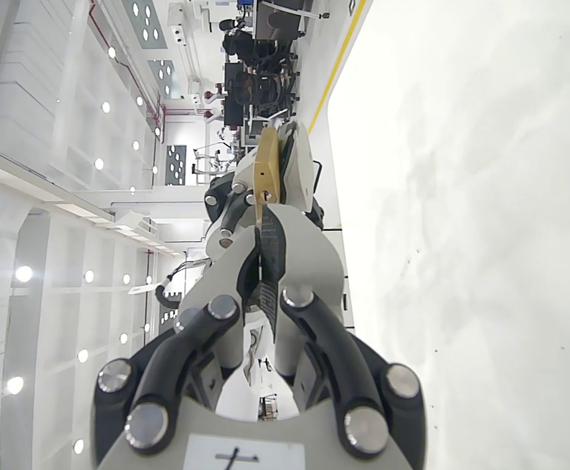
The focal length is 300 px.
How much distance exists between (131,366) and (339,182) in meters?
0.537

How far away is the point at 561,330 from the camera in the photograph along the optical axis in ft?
0.634

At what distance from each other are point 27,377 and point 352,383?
4686 millimetres

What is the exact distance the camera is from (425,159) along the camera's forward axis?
321mm

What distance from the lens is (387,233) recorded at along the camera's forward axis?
411 mm

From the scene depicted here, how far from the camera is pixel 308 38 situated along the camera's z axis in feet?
12.095

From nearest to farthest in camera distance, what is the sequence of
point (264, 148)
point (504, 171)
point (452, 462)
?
1. point (264, 148)
2. point (504, 171)
3. point (452, 462)

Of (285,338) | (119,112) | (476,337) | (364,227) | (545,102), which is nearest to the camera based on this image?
(285,338)

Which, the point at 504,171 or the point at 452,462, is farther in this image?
the point at 452,462

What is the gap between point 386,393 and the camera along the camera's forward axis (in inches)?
2.77

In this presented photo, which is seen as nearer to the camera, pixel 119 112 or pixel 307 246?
pixel 307 246

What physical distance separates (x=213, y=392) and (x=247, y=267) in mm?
42

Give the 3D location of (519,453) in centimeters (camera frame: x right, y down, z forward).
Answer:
(17.2, 16.0, 22.7)

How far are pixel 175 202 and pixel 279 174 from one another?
5012 mm

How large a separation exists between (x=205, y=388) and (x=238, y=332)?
0.017m

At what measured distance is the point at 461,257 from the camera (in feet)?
0.917

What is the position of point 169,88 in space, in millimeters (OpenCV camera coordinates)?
(-2363, -3092, 5861)

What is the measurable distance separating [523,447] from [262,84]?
5009 millimetres

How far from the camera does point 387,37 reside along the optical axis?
372mm

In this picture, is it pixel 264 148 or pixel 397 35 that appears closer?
pixel 264 148

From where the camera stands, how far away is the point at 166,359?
6.9cm

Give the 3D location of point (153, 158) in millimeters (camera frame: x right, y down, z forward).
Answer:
(-2709, -1643, 5952)

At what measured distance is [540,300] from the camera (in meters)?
0.207
